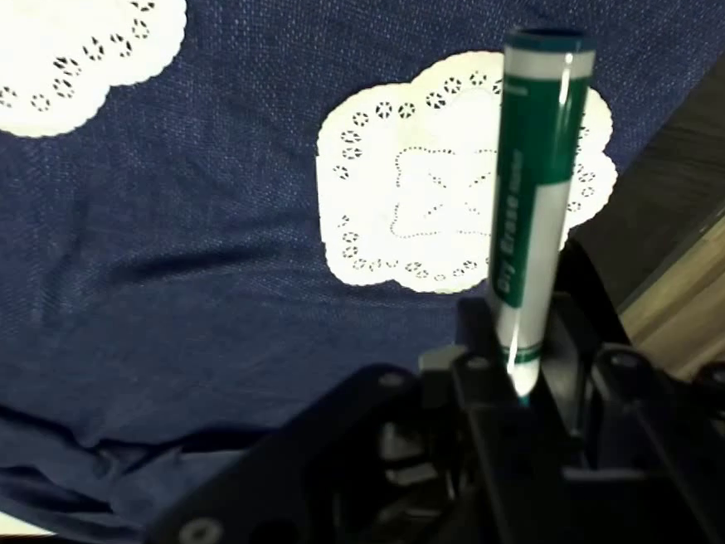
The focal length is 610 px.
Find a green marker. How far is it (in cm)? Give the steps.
Position in the image: (541, 160)
Opposite edges: (493, 211), (566, 216)
Apparent size = sqrt((566 - 493)^2 + (216 - 211)^2) = 73 px
Actual size ≈ 1.7 cm
Depth = focal length * actual size / apparent size = 610 * 1.7 / 73 = 14.2 cm
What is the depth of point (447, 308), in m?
0.609
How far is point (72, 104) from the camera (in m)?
0.394
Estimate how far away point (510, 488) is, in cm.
8.4
